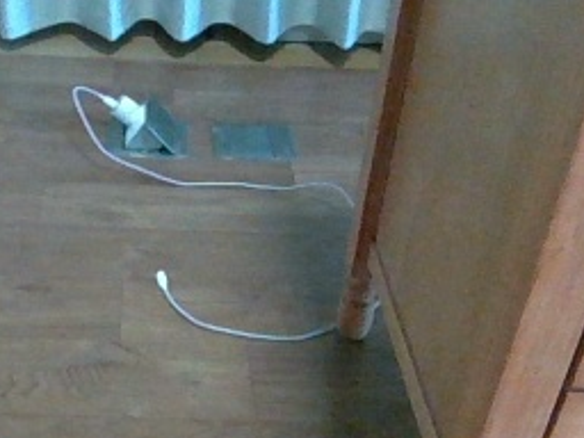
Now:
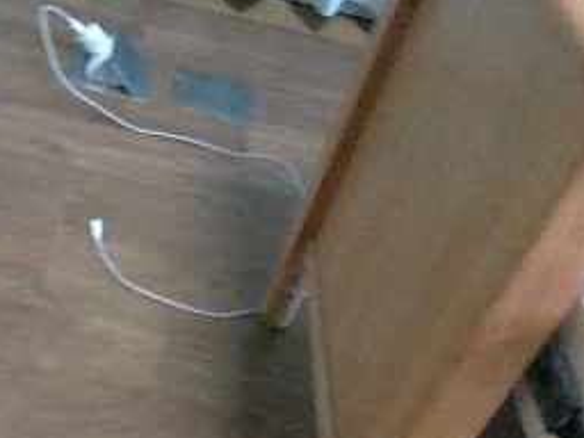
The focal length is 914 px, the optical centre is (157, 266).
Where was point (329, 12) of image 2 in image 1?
[348, 45]
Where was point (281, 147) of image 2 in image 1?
[326, 174]
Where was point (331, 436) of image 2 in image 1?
[429, 418]
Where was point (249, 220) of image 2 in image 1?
[309, 246]
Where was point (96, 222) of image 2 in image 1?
[161, 274]
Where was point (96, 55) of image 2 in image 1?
[133, 124]
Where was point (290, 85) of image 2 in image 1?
[324, 118]
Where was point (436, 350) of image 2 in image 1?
[507, 287]
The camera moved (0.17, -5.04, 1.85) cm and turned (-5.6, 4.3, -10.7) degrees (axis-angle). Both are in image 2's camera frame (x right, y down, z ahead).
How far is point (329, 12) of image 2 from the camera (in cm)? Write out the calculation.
Match in image 1: (348, 45)
Lens distortion: small
With the camera's turn undone = (348, 45) rotated by (5.6, -4.3, 10.7) degrees = (328, -14)
Shift in y = -14 - 12 = -26 px
Pixels from centre = -14 - 266 = -280 px
Depth = (focal length × move down - pixels from centre × move ahead) / shift = (914 × (-5.04) - (-280) × 1.85) / (-26) = (-4606.56 - (-518)) / (-26) = -4088.56 / (-26) = 157.3 cm
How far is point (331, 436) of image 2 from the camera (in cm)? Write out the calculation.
Match in image 1: (429, 418)
Lens distortion: small
With the camera's turn undone = (429, 418) rotated by (5.6, -4.3, 10.7) degrees = (330, 366)
Shift in y = 366 - 436 = -70 px
Pixels from centre = 366 - 266 = 100 px
Depth = (focal length × move down - pixels from centre × move ahead) / shift = (914 × (-5.04) - 100 × 1.85) / (-70) = (-4606.56 - 185) / (-70) = -4791.56 / (-70) = 68.5 cm
